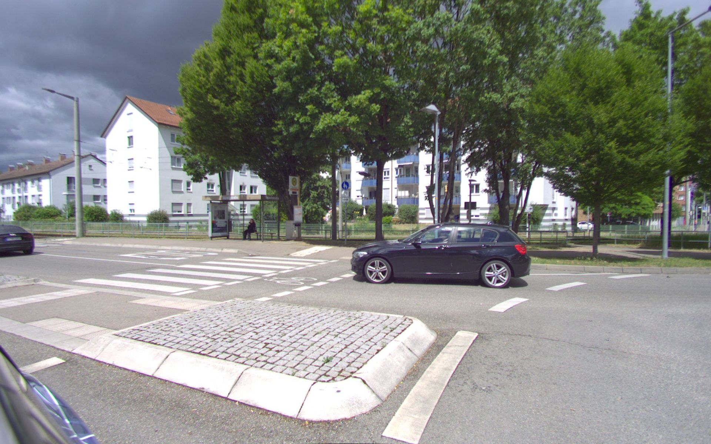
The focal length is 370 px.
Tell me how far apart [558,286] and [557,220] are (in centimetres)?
3899

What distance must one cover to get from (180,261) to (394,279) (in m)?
8.43

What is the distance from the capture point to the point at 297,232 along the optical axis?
19.5 m

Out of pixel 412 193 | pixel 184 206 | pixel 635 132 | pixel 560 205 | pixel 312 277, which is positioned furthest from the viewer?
pixel 412 193

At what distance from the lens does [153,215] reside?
128 ft

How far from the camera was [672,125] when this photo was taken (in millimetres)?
10540

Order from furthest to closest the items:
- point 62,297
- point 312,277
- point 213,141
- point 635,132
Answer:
point 213,141
point 635,132
point 312,277
point 62,297

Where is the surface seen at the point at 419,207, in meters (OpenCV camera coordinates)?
(9.05, -1.74, 48.18)

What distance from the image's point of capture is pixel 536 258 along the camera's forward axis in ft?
27.2

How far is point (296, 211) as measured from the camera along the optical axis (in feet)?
65.0

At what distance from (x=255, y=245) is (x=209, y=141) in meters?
6.71

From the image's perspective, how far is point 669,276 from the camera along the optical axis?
9750 millimetres

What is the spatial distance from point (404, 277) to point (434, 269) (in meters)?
0.70

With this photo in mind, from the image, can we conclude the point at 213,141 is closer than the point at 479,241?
No

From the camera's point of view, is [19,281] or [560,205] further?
[560,205]

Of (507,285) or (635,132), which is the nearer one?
(507,285)

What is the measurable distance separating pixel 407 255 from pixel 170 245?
46.6 ft

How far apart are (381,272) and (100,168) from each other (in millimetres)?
69501

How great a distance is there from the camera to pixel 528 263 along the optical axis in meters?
8.07

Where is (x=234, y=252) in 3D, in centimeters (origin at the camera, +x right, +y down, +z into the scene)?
(-503, 136, 1615)

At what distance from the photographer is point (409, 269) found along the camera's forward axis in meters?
8.54

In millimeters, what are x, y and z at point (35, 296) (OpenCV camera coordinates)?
(-6073, 1425, 7141)

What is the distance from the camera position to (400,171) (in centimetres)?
5024
